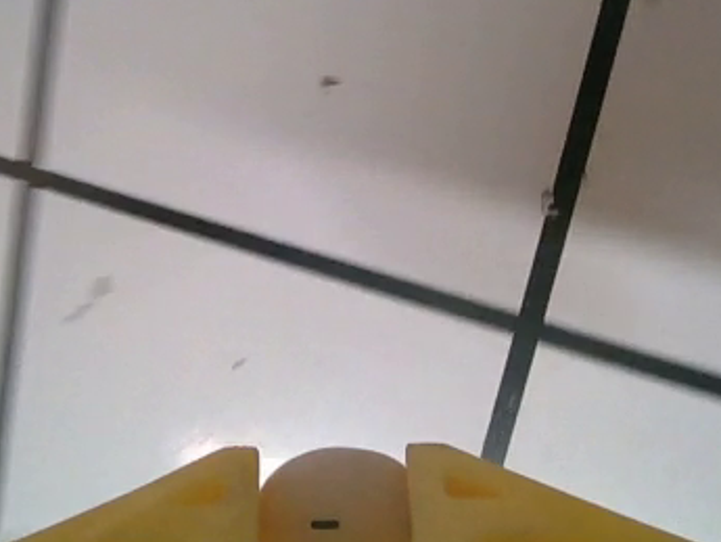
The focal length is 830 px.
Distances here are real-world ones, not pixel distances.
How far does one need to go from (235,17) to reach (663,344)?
0.09 meters

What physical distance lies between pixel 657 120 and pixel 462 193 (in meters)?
0.03

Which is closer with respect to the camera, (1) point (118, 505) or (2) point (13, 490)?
(1) point (118, 505)

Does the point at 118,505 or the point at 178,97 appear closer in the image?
the point at 118,505

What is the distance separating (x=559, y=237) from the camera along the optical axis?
0.13m

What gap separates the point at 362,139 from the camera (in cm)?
13.8

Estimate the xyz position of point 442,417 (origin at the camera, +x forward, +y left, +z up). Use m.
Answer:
(0.145, -0.014, -0.025)

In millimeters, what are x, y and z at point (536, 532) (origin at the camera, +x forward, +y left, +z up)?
(73, -15, -22)

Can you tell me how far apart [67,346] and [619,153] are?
0.11 meters

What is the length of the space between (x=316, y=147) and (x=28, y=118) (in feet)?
0.20

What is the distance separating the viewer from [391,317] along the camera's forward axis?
0.14m

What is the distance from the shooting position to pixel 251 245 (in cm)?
14.9

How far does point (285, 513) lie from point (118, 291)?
0.09 metres

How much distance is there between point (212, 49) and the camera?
14.2 cm

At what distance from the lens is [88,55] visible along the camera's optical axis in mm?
150

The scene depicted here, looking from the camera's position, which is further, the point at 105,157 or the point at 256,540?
the point at 105,157

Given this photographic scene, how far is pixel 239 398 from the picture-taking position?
0.16m

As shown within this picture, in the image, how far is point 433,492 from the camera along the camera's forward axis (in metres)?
0.08

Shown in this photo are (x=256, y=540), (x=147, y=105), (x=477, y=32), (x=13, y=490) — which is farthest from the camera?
(x=13, y=490)

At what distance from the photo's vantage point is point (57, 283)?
163 mm

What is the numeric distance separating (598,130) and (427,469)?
66 mm

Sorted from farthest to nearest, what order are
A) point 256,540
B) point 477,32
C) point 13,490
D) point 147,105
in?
1. point 13,490
2. point 147,105
3. point 477,32
4. point 256,540

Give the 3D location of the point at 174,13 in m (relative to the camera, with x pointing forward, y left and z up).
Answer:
(0.143, 0.033, 0.046)
